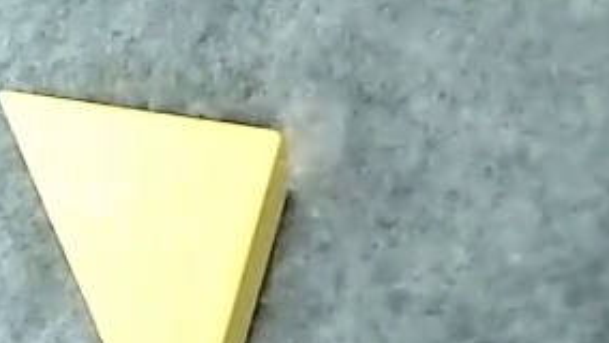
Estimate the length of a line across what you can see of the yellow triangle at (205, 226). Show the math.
Actual size ≈ 4.4 cm
Edge pixels: (77, 281), (288, 191)
Apparent size = √((288 - 77)² + (281 - 191)²) = 229 px
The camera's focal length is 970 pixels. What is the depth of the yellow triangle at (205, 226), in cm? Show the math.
Distance from the camera = focal length × actual size / apparent size = 970 × 4.4 / 229 = 18.6 cm
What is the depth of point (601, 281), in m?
0.152
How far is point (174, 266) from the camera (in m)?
0.174
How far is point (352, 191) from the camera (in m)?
0.172
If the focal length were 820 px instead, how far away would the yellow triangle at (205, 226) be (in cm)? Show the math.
Distance from the camera = focal length × actual size / apparent size = 820 × 4.4 / 229 = 15.8 cm
